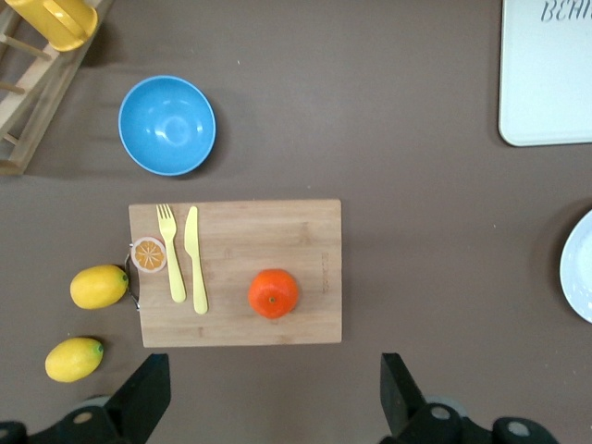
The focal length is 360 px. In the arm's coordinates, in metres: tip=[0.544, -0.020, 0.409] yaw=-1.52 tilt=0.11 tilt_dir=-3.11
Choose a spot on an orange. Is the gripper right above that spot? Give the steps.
Orange: at (274, 293)
Where the gripper would land: (292, 213)
Offset right in the image ≈ -0.027 m
Offset up in the image ≈ -0.107 m
Image right, in the arm's axes = (cos(yaw), sin(yaw)) = (cos(-1.52), sin(-1.52)) = (0.051, -0.999)
Image up, in the arm's axes = (-sin(yaw), cos(yaw)) = (0.999, 0.051)
Move = offset right × image right + offset up × image up = -0.027 × (0.051, -0.999) + (-0.107) × (0.999, 0.051) = (-0.108, 0.022) m
New position = tip + move = (0.544, -0.020) + (-0.108, 0.022) = (0.436, 0.002) m
Distance to move = √((-0.108)² + 0.022²) = 0.110 m
Lined up (within 0.02 m)? 0.110 ≥ 0.02, so no
